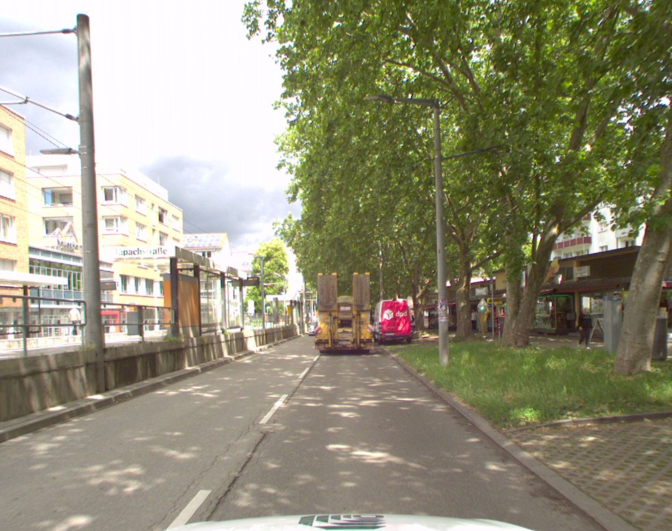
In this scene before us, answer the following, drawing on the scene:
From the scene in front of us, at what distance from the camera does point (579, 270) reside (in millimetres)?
24820

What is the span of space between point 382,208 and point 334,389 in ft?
31.3

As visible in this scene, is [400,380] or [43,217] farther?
[43,217]

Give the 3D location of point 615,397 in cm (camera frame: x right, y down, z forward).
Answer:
(411, 192, 752)

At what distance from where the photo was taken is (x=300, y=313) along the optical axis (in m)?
53.0

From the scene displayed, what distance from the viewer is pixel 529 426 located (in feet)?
22.2

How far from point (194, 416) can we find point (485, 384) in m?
5.16

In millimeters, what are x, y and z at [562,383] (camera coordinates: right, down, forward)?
(3622, 1877, 8163)

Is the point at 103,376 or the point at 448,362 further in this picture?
the point at 448,362

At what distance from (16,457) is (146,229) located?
52740 mm

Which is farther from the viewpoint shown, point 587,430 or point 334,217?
point 334,217

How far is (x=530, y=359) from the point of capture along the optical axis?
12178mm

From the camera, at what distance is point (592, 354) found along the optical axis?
41.5 ft

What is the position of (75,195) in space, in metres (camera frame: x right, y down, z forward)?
(-4.81, -1.24, 9.73)

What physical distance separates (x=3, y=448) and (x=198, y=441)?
7.59 feet

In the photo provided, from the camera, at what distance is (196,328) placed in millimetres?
16581

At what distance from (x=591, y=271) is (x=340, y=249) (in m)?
15.9

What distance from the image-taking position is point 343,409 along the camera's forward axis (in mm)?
8740

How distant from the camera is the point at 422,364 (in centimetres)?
1407

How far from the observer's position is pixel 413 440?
6487 millimetres

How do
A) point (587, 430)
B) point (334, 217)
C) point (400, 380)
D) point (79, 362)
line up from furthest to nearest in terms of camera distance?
point (334, 217) → point (400, 380) → point (79, 362) → point (587, 430)

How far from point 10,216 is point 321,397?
3103 cm

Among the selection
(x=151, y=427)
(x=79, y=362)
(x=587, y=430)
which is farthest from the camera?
(x=79, y=362)
